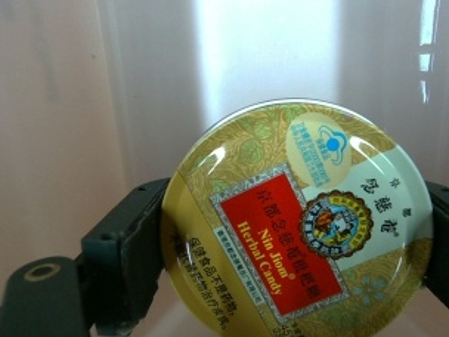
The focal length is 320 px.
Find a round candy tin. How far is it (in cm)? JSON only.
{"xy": [294, 228], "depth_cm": 7.1}
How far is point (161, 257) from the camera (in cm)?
7.9
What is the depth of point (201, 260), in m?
0.07
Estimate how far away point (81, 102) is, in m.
0.14
